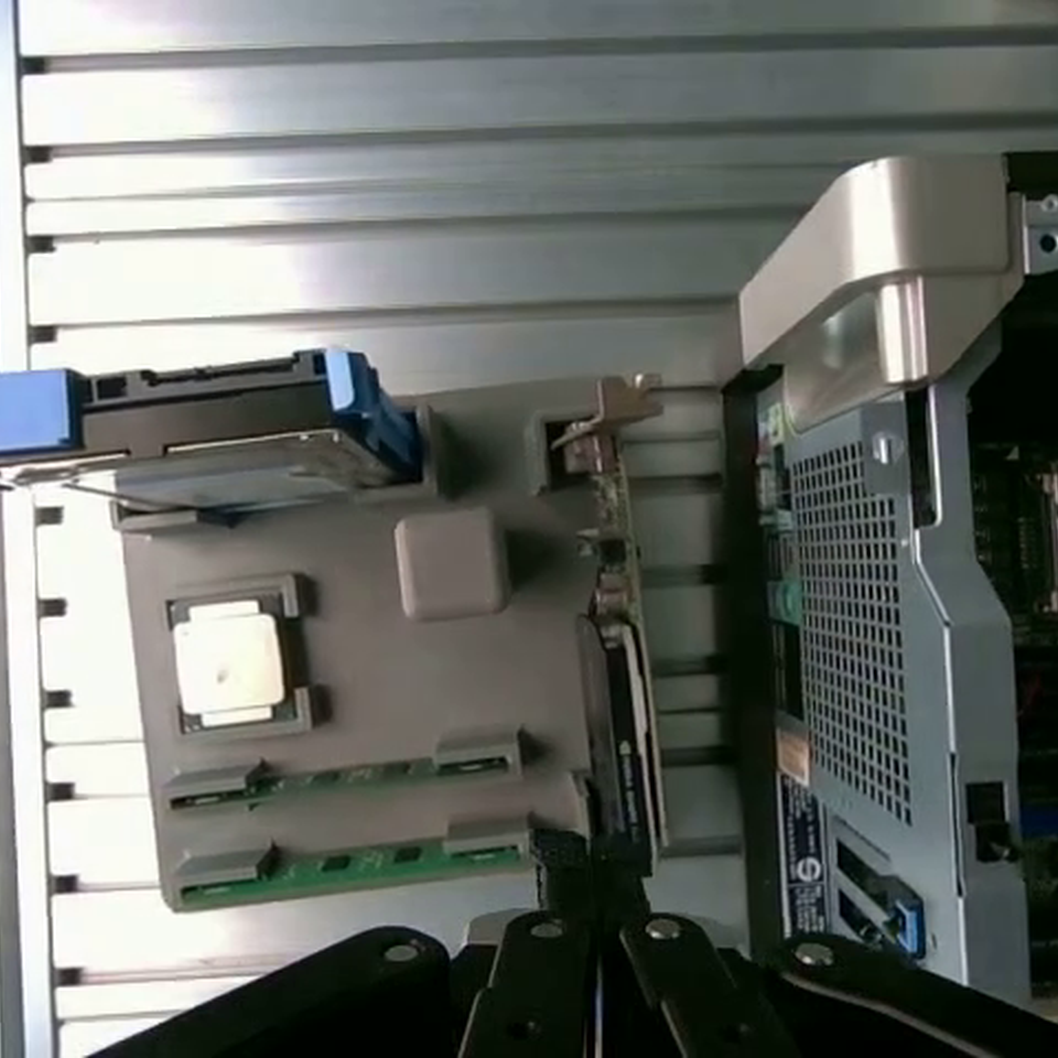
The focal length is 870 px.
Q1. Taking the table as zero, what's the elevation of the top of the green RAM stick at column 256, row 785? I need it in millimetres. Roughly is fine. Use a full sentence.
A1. Measured up from the table, the highest point of the green RAM stick at column 256, row 785 is at 21 millimeters.

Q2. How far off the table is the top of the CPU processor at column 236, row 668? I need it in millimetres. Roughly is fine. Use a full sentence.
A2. The top of the CPU processor at column 236, row 668 is 16 millimeters above the table.

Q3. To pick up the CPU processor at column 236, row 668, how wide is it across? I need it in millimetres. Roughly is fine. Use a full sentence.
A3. A grasp on the CPU processor at column 236, row 668 requires a jaw opening of about 51 millimeters.

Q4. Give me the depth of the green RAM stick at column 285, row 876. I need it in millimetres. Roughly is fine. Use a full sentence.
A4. From the look of it, the green RAM stick at column 285, row 876 is 350 millimeters from the camera.

